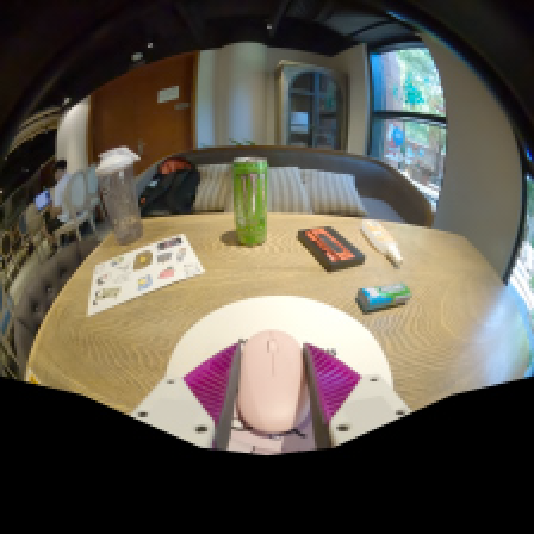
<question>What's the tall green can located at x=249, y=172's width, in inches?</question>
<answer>It measures about 2.0 in.</answer>
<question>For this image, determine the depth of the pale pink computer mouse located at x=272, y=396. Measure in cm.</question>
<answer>Looks like 12.5 cm.</answer>
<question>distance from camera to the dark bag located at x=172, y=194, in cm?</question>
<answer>102.7 cm from the camera.</answer>
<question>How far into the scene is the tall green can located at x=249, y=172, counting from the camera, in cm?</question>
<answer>About 29.6 cm from the camera.</answer>
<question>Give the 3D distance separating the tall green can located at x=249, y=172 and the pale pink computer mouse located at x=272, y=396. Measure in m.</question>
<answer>About 0.292 m, straight-line.</answer>
